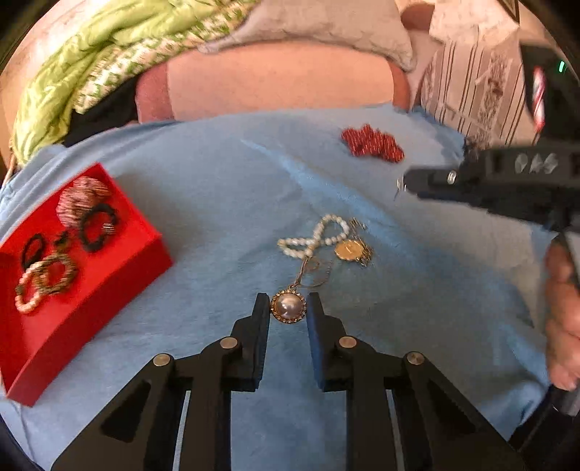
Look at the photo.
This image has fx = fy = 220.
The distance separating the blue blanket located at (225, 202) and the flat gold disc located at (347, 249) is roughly 13.0 cm.
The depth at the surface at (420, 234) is 20.4 cm.
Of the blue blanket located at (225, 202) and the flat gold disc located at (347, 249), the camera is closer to the flat gold disc.
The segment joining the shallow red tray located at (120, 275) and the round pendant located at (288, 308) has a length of 12.1 cm.
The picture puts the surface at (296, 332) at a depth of 13.9 cm.
